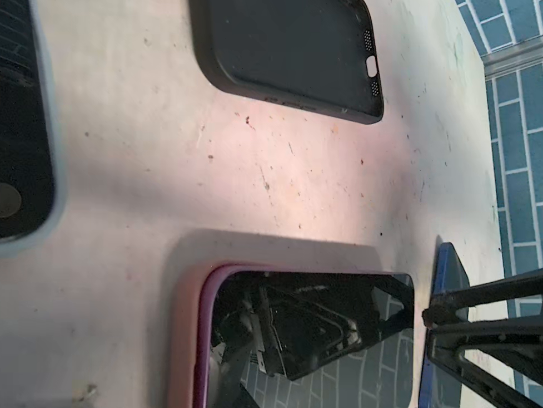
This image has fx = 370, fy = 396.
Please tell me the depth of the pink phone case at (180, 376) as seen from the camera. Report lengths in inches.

4.3 inches

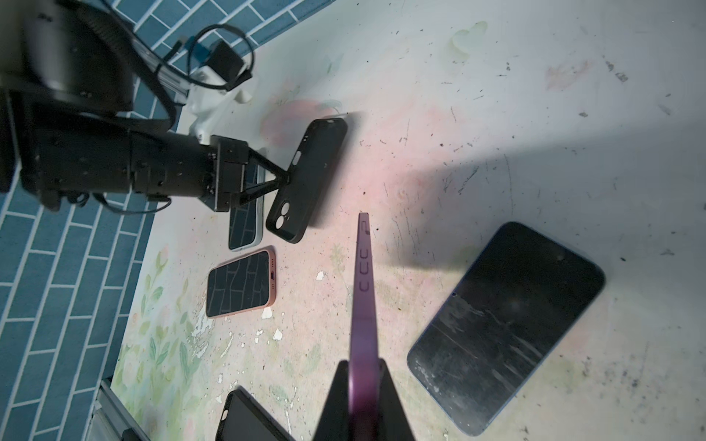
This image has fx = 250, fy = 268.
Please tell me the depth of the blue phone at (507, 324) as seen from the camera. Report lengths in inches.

7.4 inches

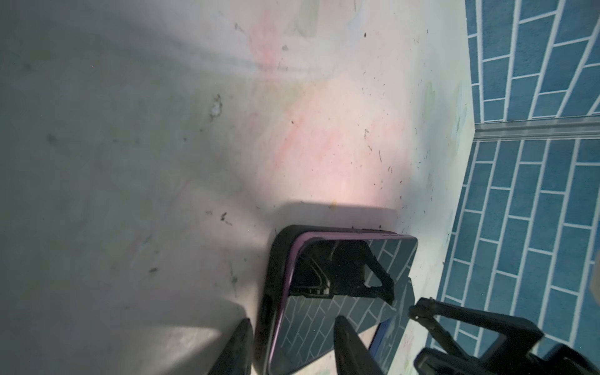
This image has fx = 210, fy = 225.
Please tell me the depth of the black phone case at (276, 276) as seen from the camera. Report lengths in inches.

3.7 inches

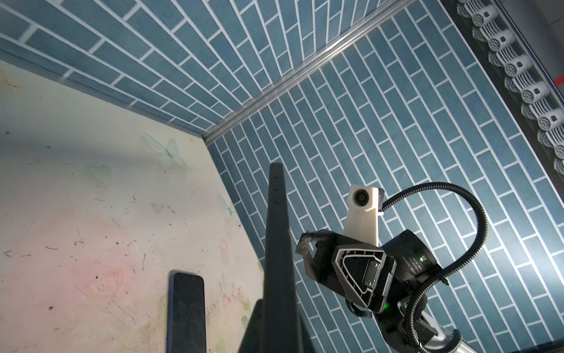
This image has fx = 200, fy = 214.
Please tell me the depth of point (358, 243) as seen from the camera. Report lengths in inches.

9.0 inches

